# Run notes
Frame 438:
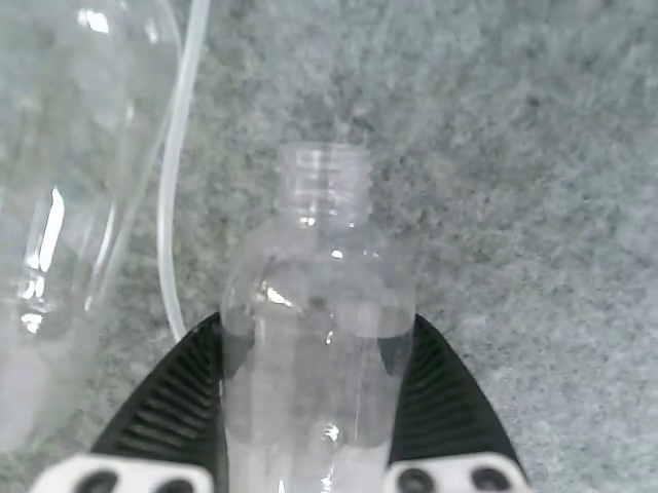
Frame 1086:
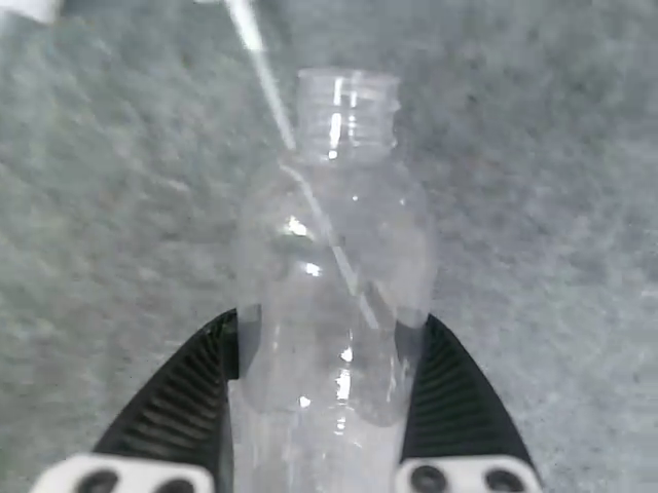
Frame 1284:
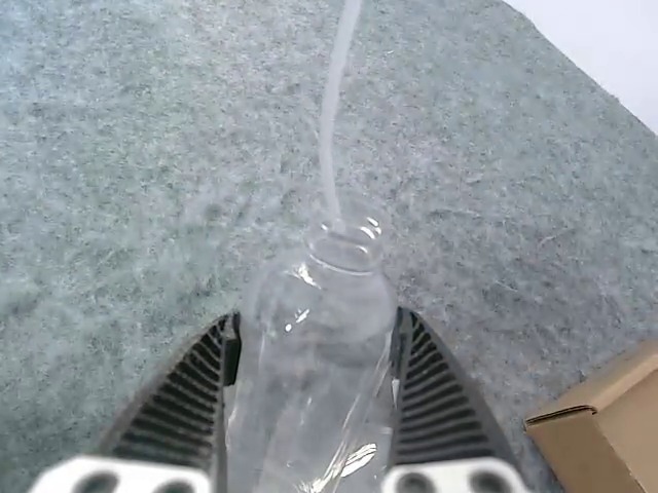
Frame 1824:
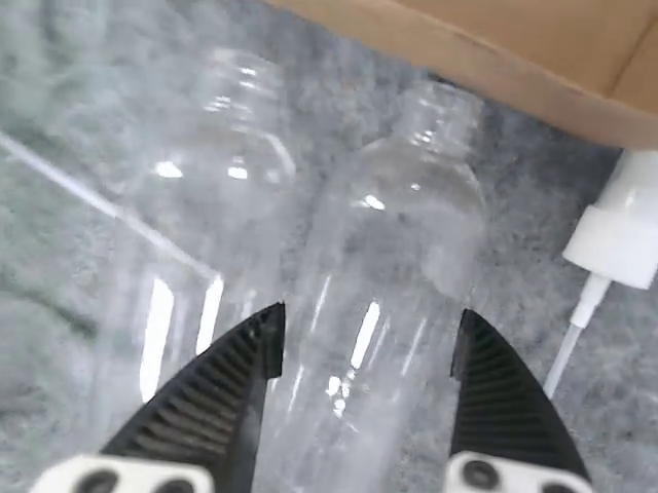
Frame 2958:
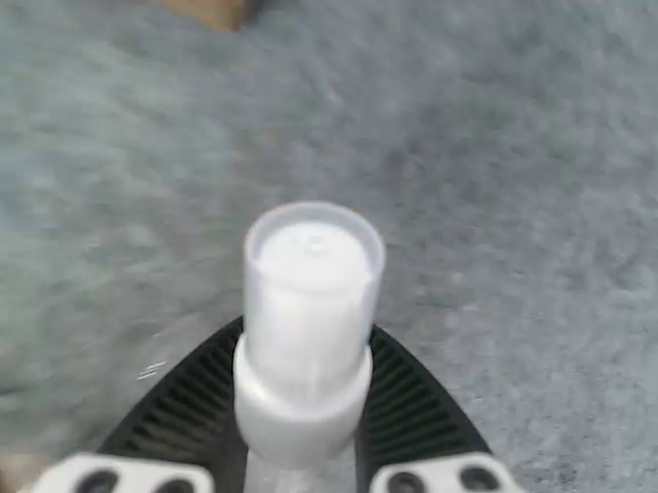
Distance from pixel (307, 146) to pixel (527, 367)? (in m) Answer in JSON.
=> {"value_m": 0.172}
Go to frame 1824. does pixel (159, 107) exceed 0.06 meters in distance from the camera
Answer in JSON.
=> {"value": true}
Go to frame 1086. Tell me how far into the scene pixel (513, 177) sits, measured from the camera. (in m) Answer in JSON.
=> {"value_m": 0.160}
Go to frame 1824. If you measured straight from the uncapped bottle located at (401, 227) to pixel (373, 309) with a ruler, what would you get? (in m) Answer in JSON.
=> {"value_m": 0.028}
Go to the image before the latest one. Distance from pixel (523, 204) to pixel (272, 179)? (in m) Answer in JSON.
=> {"value_m": 0.077}
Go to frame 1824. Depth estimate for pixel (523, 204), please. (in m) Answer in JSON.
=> {"value_m": 0.141}
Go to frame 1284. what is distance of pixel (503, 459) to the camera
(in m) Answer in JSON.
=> {"value_m": 0.079}
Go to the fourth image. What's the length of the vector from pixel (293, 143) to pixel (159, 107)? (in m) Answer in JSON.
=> {"value_m": 0.040}
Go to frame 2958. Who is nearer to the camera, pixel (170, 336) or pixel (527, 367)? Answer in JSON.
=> {"value": "pixel (170, 336)"}
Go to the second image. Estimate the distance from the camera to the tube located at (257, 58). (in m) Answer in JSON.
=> {"value_m": 0.139}
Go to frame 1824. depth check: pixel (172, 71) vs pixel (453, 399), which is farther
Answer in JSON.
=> {"value": "pixel (453, 399)"}
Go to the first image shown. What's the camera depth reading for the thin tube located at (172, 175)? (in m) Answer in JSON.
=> {"value_m": 0.108}
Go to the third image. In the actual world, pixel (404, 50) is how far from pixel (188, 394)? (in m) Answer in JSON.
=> {"value_m": 0.360}
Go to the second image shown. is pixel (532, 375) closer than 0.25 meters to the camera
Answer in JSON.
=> {"value": true}
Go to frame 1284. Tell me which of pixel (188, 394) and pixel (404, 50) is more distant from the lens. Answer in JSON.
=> {"value": "pixel (404, 50)"}
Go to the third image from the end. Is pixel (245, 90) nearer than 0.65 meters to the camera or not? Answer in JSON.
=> {"value": true}
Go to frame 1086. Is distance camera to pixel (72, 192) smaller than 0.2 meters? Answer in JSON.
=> {"value": true}
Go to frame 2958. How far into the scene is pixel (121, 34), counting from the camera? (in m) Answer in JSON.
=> {"value_m": 0.194}
